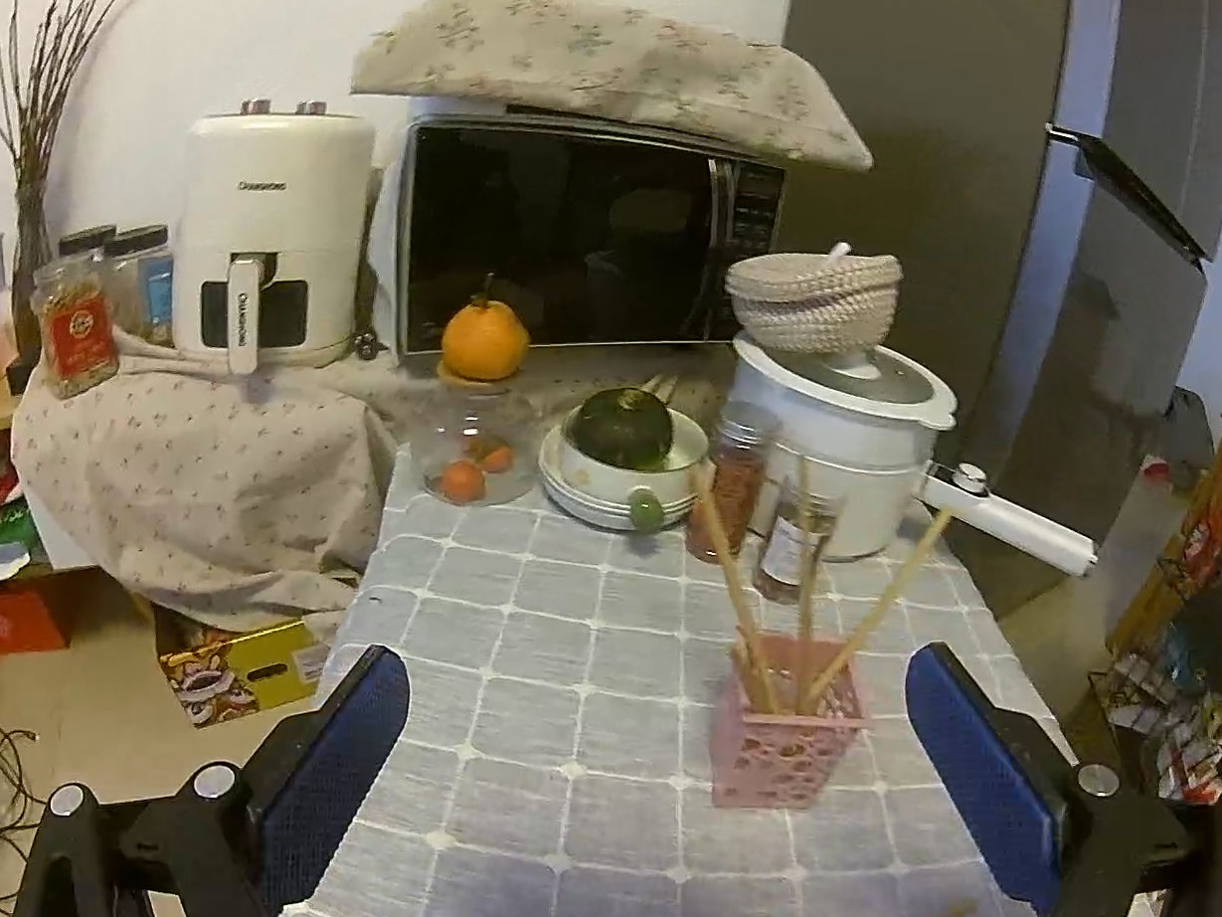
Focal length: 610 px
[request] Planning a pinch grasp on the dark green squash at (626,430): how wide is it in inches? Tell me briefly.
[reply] Just about 4.0 inches.
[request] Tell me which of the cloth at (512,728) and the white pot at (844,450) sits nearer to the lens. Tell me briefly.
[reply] The cloth.
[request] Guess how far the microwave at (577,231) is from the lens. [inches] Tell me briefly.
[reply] Roughly 24.2 inches from the viewpoint.
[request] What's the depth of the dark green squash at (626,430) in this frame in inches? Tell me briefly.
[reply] 23.3 inches or so.
